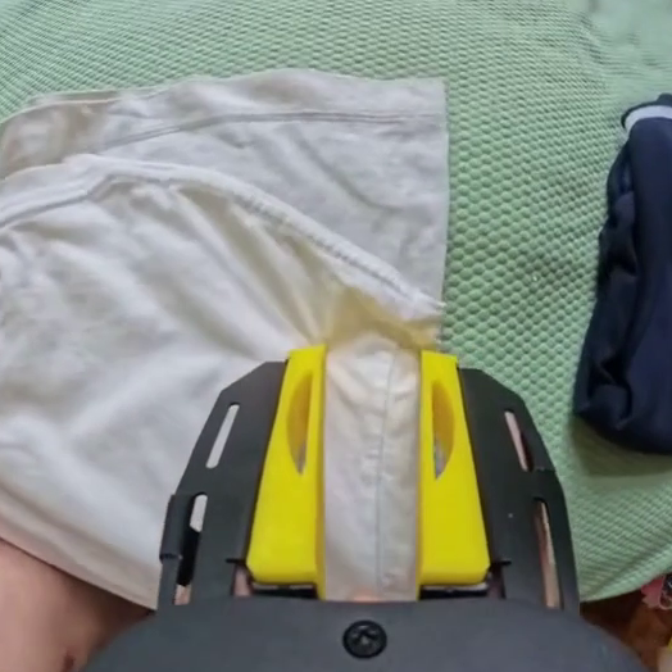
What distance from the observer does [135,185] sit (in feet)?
0.512

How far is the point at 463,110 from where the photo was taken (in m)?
0.170

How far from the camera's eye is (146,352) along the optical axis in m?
0.155

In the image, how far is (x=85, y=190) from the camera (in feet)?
0.511

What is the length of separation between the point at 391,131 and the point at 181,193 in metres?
0.107

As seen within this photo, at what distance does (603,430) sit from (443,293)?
11.7 centimetres

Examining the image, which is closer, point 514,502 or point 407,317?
point 514,502

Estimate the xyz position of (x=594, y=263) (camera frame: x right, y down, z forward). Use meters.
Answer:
(0.153, -0.047, 0.179)

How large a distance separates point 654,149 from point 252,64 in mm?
245

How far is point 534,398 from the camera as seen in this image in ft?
0.557

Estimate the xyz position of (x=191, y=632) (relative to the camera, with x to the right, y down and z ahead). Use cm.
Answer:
(-2.4, 4.5, 4.2)

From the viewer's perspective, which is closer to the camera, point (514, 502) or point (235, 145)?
point (514, 502)

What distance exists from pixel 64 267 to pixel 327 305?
0.135m

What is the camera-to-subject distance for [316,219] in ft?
0.526

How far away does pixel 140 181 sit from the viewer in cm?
15.6

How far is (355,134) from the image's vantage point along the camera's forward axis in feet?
0.544

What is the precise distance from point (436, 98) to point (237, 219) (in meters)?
0.126

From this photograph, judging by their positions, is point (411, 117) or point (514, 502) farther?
point (411, 117)

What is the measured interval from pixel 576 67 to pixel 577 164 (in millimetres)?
98

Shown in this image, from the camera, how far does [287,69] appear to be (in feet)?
0.557

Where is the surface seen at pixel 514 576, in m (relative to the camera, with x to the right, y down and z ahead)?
(0.032, 0.045, 0.052)
